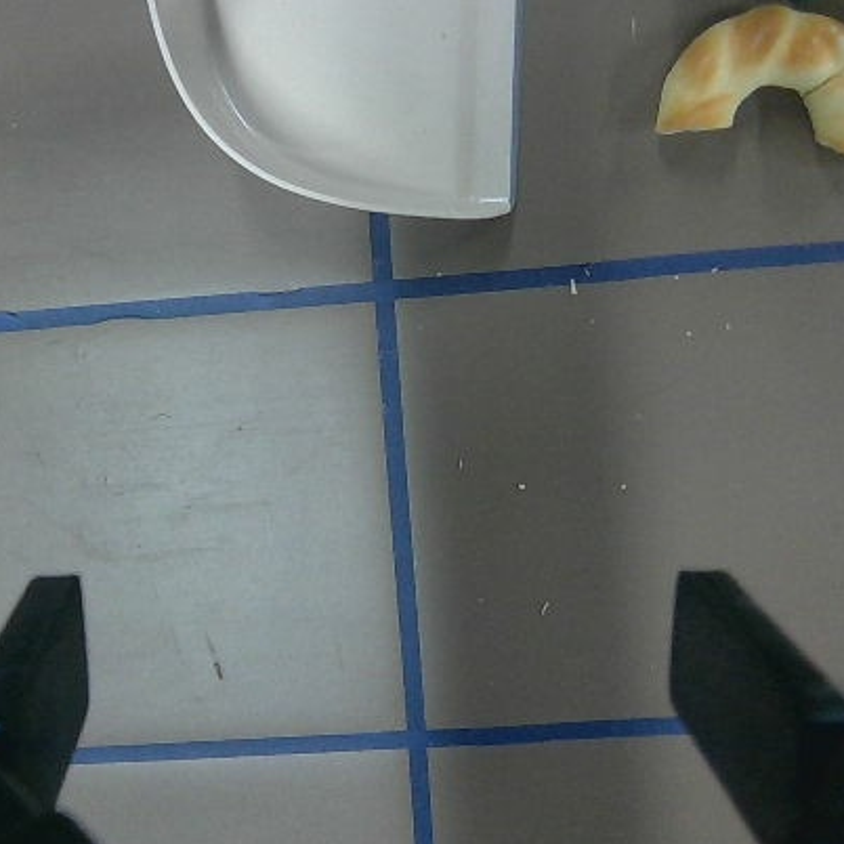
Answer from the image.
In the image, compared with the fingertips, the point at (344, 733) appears lower.
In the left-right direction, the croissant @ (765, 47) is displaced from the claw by 18.2 cm right.
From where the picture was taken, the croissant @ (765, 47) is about 43.1 cm away.
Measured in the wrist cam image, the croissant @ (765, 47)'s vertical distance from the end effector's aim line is 11.0 cm up.
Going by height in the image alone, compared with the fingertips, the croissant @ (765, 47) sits higher.
